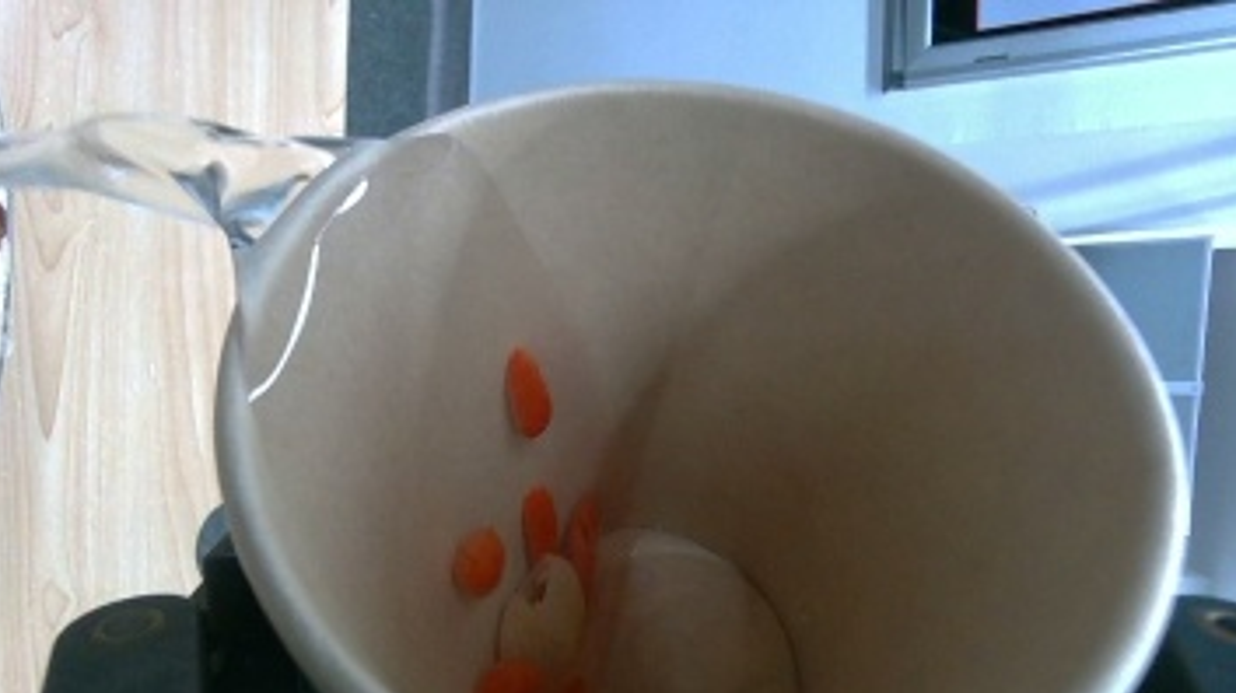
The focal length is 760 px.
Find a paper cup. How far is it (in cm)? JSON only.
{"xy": [702, 456], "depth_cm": 14.8}
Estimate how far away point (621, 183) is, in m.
0.10
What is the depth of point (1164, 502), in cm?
6.4
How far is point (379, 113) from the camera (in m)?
1.48
